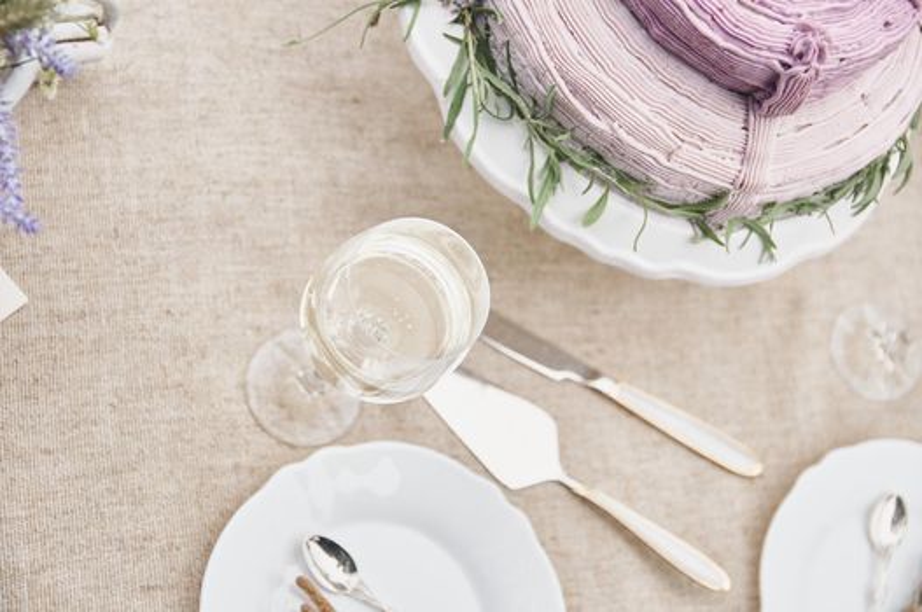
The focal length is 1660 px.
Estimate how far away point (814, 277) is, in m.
1.116
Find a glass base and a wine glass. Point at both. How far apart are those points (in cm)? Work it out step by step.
Glass base: pixel (296, 396), depth ≈ 99.2 cm
Wine glass: pixel (371, 331), depth ≈ 92.5 cm
Difference across the image ≈ 6.3 cm
Depth difference = 99.2 − 92.5 = 6.7 cm
Total distance = √(difference across the image² + depth difference²) = √(6.3² + 6.7²) = 9.2 cm
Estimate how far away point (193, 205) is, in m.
0.993
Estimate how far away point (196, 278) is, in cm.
98.6
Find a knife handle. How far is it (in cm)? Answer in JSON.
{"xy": [683, 427], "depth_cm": 104.9}
